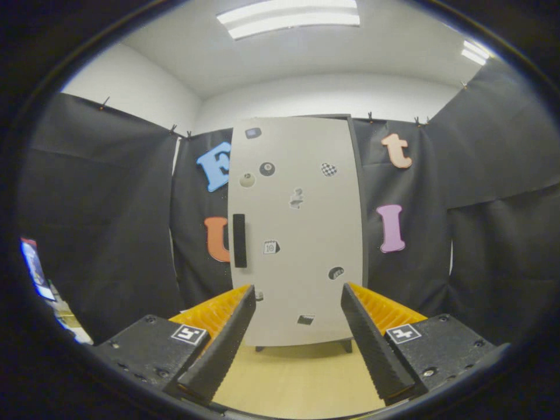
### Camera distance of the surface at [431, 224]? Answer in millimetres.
around 806 millimetres

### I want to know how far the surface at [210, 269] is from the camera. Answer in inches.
around 42.1 inches

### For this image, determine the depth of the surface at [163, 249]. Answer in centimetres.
around 101.8 centimetres

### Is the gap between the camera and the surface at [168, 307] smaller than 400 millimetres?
no

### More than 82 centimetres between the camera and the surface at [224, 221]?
yes

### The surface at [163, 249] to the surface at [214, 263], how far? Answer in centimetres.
around 36.3 centimetres

